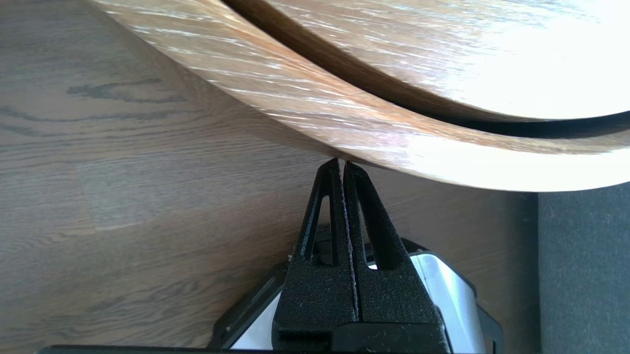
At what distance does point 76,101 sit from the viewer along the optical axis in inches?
20.41

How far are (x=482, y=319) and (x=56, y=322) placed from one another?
0.750 meters

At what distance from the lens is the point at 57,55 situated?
0.502 m

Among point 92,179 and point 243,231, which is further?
point 243,231

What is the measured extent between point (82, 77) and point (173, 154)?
0.590 feet

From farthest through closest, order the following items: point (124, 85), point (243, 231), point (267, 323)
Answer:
point (243, 231), point (124, 85), point (267, 323)

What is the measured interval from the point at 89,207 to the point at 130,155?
0.112 m

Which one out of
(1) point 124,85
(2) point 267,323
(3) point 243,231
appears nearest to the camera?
(2) point 267,323

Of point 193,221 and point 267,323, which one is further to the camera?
point 193,221

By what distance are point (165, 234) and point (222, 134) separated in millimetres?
215

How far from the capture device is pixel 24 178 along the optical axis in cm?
50.9

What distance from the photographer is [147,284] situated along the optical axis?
2.000 ft

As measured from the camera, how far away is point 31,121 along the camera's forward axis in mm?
502

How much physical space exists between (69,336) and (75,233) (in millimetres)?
194

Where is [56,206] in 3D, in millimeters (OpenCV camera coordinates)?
(-429, 40, 530)

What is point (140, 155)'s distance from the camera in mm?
563

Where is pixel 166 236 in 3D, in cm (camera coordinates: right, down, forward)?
(-27.8, 10.2, 60.2)

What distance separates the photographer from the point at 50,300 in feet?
1.835

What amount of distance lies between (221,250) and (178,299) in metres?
0.126

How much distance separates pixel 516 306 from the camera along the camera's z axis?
951mm

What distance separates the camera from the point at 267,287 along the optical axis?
465 mm

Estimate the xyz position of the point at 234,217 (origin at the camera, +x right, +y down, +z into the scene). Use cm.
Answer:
(-16.1, 6.9, 63.8)
